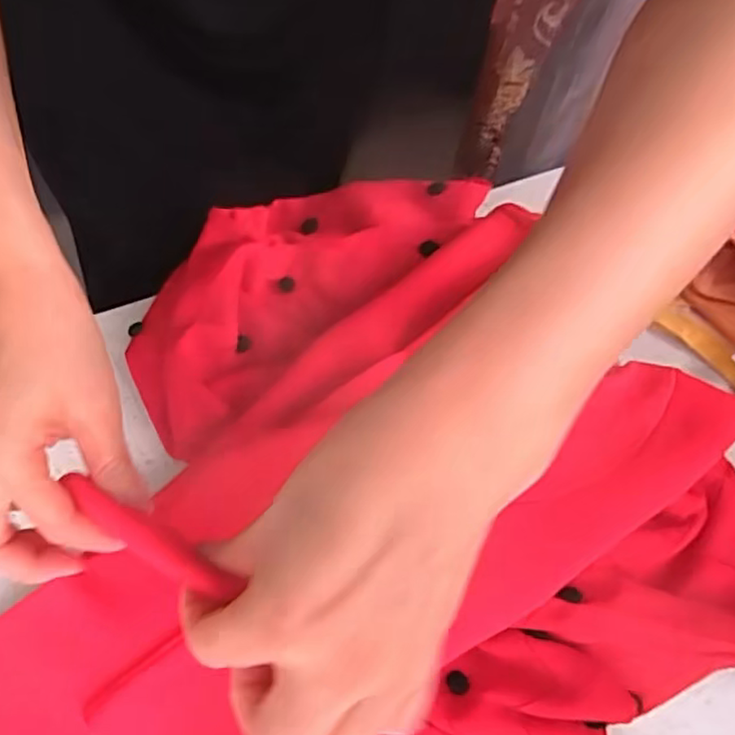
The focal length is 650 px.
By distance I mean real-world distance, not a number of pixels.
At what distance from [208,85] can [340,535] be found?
450mm

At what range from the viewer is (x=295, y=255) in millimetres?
503

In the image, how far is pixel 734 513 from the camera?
44.2cm

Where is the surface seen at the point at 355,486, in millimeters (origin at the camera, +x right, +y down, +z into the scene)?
(-5, 35, 190)

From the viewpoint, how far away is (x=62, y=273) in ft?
0.876

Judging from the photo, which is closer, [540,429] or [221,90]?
[540,429]

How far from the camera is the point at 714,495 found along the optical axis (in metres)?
0.444

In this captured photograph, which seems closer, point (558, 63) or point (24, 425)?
point (24, 425)

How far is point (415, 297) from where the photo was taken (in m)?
0.447

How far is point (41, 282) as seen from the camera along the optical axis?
0.258 m

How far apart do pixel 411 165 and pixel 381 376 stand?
0.739 m

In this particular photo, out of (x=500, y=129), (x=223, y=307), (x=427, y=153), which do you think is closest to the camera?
(x=223, y=307)

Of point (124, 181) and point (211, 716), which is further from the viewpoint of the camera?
point (124, 181)

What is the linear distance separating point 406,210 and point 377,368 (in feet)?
0.563

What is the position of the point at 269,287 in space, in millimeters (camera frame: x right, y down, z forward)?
(-76, -55, 485)

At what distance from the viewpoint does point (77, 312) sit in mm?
264

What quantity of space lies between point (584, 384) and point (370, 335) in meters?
0.214

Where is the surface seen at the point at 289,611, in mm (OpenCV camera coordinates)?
(-23, 71, 179)

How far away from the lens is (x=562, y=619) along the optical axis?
374 millimetres

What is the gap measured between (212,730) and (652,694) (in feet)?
0.792

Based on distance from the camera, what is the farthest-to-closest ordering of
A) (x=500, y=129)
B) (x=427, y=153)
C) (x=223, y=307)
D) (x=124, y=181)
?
(x=427, y=153) > (x=500, y=129) > (x=124, y=181) > (x=223, y=307)

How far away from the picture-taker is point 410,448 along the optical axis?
0.629ft

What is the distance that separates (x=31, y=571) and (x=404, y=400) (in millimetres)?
192
